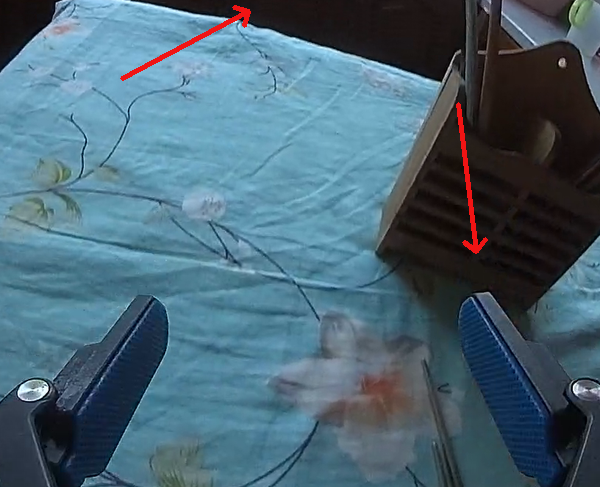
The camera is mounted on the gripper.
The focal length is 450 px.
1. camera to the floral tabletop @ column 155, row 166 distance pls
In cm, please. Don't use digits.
Thirty-two centimetres
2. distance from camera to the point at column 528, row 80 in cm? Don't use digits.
Twenty-seven centimetres
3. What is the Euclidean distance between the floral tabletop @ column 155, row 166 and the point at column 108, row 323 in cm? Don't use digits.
Thirteen centimetres
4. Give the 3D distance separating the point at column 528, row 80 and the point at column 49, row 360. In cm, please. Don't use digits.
Thirty-four centimetres
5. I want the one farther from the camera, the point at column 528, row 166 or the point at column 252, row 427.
The point at column 528, row 166
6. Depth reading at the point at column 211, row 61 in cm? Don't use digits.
Forty-five centimetres
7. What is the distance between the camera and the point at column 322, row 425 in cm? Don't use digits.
Twenty-three centimetres
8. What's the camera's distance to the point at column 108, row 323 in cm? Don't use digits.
Twenty-three centimetres
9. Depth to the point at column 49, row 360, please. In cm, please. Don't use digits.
Twenty centimetres
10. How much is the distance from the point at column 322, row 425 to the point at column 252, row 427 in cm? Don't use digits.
Four centimetres
